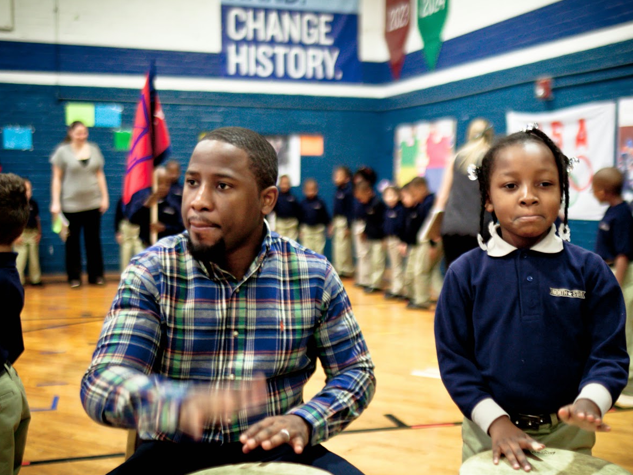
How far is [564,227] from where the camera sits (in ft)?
6.41

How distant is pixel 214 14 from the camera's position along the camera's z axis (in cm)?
1093

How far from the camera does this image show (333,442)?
3.41 meters

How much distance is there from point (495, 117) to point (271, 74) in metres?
4.33

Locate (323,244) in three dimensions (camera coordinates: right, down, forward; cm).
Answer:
(11, 10, 1047)

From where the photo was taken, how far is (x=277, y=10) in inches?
441

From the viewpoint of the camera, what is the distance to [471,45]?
8.86 metres

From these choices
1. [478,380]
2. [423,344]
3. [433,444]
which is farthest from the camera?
[423,344]

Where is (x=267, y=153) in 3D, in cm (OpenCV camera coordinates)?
(-12, -22, 175)

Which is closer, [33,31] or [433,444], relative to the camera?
[433,444]

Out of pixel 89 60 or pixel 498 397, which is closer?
pixel 498 397

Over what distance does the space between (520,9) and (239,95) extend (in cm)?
488

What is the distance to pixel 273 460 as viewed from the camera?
161 centimetres

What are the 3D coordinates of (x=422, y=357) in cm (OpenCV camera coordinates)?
(83, 93, 524)

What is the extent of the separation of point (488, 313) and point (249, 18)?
10173 millimetres

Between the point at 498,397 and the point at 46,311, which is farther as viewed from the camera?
the point at 46,311

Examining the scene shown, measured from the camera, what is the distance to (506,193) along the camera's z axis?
5.86ft

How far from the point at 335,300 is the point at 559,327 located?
0.58 m

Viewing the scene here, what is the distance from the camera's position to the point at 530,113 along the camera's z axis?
25.2 feet

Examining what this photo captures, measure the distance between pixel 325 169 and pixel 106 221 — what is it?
3.63 metres

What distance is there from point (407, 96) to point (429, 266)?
4004 millimetres

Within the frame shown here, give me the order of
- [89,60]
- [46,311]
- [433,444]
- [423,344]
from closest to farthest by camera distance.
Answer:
[433,444] < [423,344] < [46,311] < [89,60]

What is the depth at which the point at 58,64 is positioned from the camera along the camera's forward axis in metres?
10.2
